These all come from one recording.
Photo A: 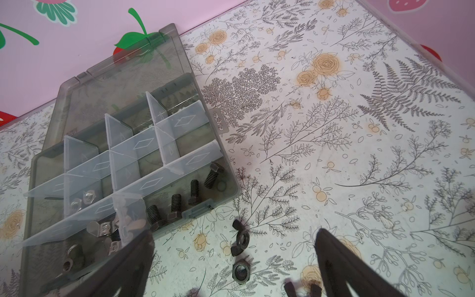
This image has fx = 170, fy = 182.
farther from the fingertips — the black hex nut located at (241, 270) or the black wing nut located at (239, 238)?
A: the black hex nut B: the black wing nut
A
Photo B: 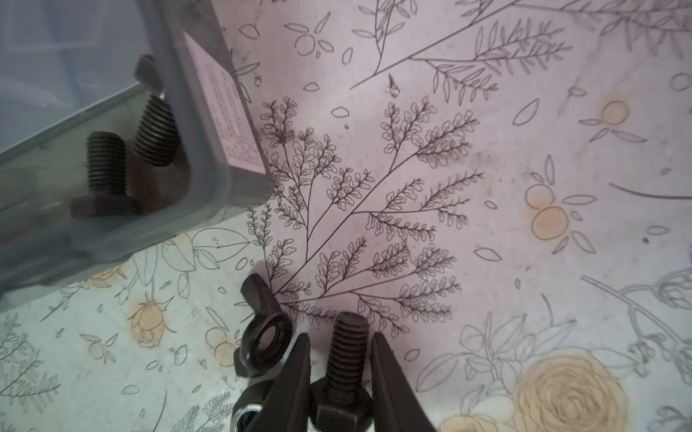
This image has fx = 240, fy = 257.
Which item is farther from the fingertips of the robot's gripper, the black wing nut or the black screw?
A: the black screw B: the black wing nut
B
